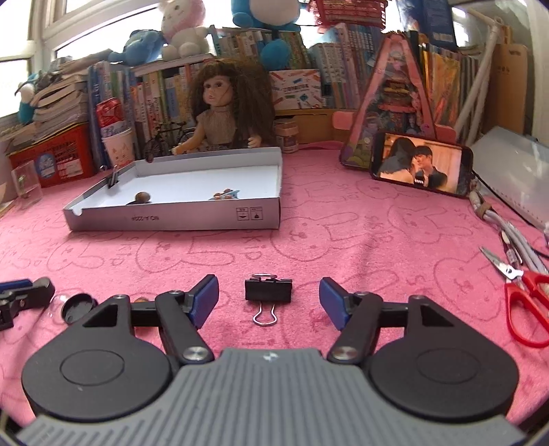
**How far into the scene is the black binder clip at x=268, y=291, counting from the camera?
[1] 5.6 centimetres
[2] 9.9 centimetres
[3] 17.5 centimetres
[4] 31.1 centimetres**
3

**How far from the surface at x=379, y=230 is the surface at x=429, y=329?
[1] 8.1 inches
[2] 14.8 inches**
1

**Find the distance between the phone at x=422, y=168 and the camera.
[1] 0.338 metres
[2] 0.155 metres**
1

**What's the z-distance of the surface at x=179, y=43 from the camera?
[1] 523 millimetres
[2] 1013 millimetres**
1

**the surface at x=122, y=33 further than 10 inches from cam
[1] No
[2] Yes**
2

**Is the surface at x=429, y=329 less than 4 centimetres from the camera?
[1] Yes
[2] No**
2

